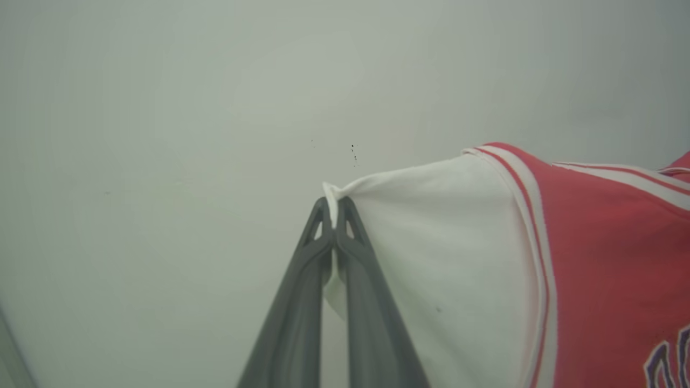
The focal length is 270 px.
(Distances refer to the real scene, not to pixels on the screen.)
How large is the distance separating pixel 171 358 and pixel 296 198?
42.4cm

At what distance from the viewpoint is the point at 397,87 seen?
601mm

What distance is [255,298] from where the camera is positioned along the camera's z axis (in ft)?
1.804

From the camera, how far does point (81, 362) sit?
499 millimetres

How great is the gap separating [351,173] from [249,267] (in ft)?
0.960

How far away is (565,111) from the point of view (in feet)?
2.146

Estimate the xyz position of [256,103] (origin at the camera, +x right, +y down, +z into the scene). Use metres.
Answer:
(-0.187, -0.173, 0.555)

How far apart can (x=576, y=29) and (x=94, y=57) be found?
114.3 centimetres

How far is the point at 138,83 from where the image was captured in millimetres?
515

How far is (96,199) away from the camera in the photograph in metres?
0.503

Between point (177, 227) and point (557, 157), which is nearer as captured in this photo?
point (177, 227)

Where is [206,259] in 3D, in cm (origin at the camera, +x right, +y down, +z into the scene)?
(-28.5, 15.4, 53.6)

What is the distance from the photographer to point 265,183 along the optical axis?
0.554 m

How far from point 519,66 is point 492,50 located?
80 millimetres

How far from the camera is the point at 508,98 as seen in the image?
0.635 metres

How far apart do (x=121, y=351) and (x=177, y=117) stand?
498mm

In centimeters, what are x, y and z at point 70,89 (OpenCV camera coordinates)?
(-55.0, -19.0, 49.4)

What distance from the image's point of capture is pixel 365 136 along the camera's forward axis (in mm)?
588

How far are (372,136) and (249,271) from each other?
39.3 cm

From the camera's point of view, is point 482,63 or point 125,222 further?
point 482,63

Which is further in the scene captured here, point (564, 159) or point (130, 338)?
point (564, 159)
